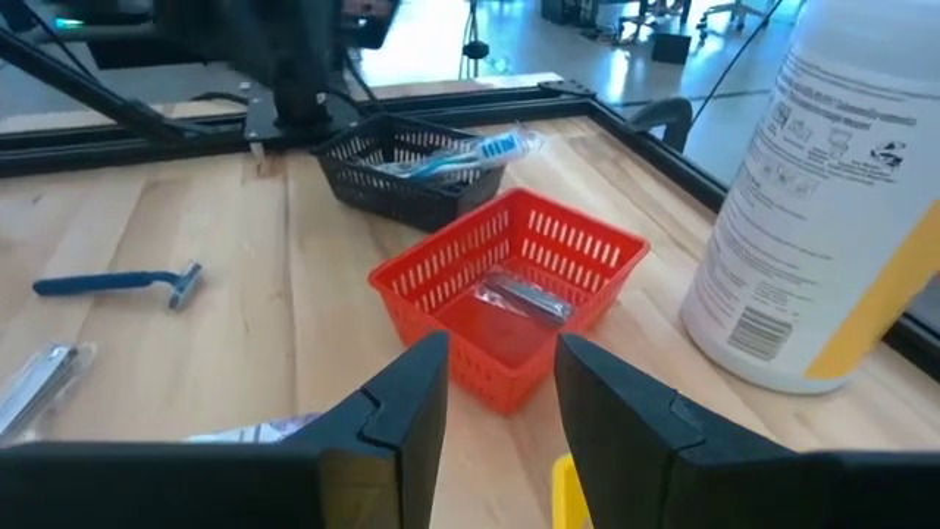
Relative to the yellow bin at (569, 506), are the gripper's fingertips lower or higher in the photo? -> higher
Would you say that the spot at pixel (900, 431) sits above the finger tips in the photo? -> no
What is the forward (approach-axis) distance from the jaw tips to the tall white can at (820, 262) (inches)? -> 4.9 in
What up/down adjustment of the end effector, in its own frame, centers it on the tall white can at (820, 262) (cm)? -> down by 2.5 cm
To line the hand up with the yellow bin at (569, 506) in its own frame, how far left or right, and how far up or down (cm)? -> right by 3.0 cm, down by 9.7 cm
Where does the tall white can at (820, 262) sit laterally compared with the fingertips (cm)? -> right by 16.5 cm
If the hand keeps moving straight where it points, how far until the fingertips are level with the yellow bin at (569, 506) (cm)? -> 4.5 cm
